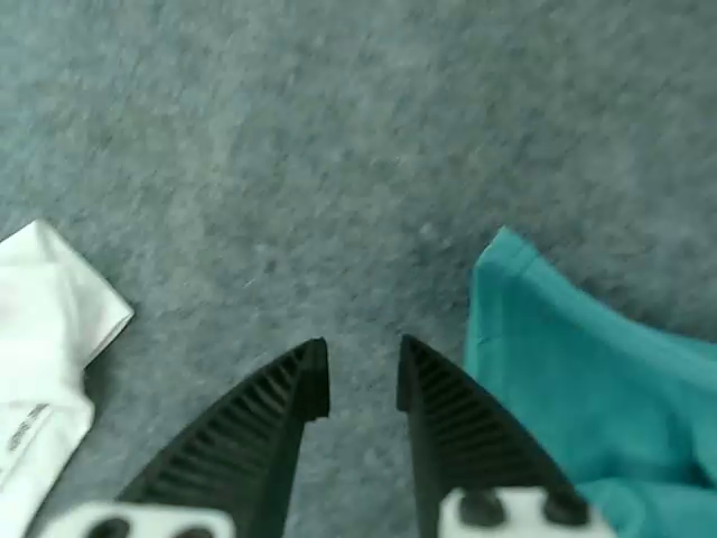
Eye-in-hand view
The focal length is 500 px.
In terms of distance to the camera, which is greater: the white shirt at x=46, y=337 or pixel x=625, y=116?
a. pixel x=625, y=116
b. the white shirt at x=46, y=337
a.
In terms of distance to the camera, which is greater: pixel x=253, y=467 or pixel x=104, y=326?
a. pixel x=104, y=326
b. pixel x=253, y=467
a.
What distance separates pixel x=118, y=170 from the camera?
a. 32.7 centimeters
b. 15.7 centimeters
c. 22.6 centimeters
c.
